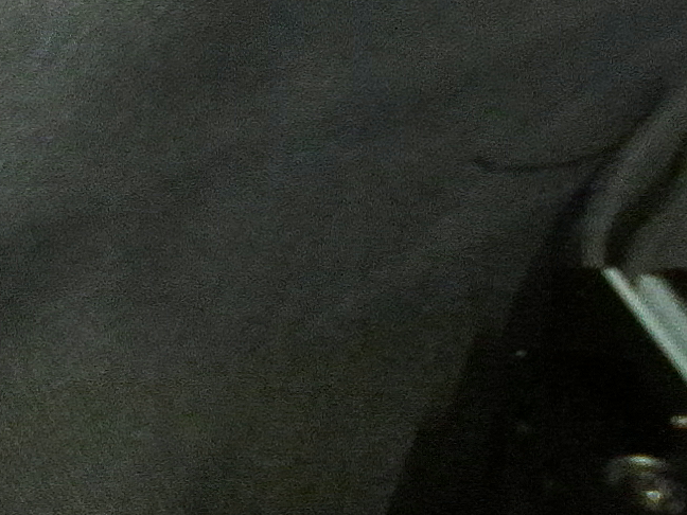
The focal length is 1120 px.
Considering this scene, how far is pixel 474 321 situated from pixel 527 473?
0.113 ft

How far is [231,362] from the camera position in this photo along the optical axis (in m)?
0.15

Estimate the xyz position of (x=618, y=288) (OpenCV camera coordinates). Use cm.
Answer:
(3.5, 0.4, 15.2)

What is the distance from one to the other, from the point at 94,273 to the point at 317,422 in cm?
4.3

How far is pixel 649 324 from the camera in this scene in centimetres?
14.6

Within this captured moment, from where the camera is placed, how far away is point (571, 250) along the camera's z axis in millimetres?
178

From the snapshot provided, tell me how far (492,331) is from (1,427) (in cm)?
7.8

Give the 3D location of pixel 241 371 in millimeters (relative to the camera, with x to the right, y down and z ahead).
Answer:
(-14, 15, 148)

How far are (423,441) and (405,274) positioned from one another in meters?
0.03

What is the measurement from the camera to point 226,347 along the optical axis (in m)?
0.14

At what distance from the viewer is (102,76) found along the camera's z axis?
119 mm

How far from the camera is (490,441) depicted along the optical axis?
17.9 cm

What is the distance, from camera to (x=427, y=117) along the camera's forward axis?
0.15 meters

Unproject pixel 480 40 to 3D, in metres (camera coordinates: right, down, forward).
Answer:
(0.018, -0.029, 0.156)

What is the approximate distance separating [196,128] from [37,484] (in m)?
0.05

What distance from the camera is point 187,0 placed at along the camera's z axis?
0.404 ft

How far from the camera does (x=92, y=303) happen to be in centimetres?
13.1

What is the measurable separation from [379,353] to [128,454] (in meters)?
0.04
